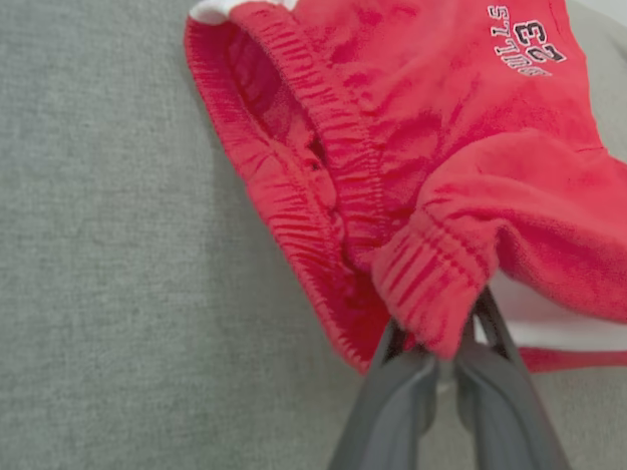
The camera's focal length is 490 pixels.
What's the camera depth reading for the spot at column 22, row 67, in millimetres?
173 millimeters or so.
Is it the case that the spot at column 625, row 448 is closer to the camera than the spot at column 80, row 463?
no
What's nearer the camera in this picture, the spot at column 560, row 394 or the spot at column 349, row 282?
The spot at column 349, row 282, by the look of it.
